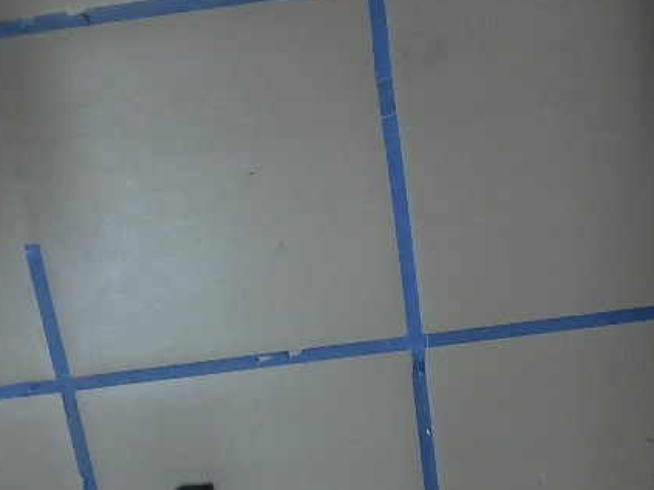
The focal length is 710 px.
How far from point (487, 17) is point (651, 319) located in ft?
0.758

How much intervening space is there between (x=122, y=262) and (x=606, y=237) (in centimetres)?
32.3

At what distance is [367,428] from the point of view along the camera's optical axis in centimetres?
50.8

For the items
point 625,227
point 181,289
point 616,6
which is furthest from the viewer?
point 181,289

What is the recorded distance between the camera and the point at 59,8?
17.80 inches

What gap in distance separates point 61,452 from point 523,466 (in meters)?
0.331

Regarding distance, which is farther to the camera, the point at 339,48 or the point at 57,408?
the point at 57,408

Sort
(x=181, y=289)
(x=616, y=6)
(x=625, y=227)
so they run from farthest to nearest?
(x=181, y=289)
(x=625, y=227)
(x=616, y=6)

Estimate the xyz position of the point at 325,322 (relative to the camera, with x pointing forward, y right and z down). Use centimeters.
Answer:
(49.1, -0.1, 5.3)

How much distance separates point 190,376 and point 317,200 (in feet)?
0.505

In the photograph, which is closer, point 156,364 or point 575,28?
point 575,28

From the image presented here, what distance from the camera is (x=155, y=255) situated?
0.487 m

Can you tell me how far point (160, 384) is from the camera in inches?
20.09

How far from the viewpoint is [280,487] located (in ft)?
1.720

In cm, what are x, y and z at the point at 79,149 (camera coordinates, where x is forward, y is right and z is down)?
(47.3, -15.9, -6.2)

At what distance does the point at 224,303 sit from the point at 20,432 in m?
0.178

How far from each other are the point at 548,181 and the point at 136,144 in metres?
0.267

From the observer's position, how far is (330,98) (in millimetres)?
454

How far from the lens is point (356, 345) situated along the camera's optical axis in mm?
493

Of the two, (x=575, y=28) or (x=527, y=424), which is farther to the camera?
(x=527, y=424)

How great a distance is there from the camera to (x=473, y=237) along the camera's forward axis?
18.47 inches

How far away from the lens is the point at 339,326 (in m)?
0.491

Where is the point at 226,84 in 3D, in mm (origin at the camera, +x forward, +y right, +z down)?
(456, -63, -102)
